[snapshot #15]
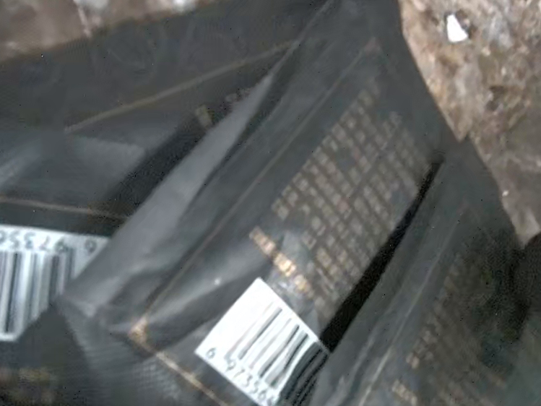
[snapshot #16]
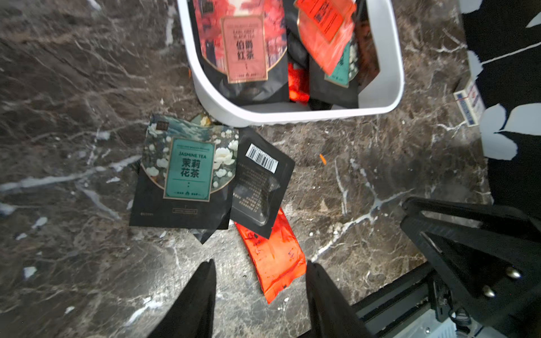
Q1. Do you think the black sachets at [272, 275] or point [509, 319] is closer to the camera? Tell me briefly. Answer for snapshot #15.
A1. It's the black sachets at [272, 275].

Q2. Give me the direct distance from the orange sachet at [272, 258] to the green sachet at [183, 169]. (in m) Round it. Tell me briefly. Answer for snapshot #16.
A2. Close to 0.12 meters.

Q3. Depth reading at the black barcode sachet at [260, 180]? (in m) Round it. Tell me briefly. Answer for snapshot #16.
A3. Approximately 0.20 meters.

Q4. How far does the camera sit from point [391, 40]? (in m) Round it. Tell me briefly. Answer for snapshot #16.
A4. Close to 0.23 meters.

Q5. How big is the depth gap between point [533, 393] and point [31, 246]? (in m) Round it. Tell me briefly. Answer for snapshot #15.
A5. Something like 0.03 meters.

